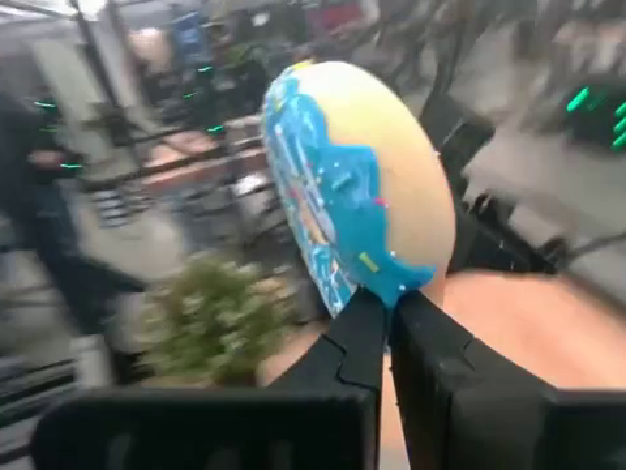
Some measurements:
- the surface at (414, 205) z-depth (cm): 9.9
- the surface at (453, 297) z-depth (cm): 70.2
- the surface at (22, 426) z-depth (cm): 67.3
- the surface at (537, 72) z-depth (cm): 360.3
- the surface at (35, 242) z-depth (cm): 59.6
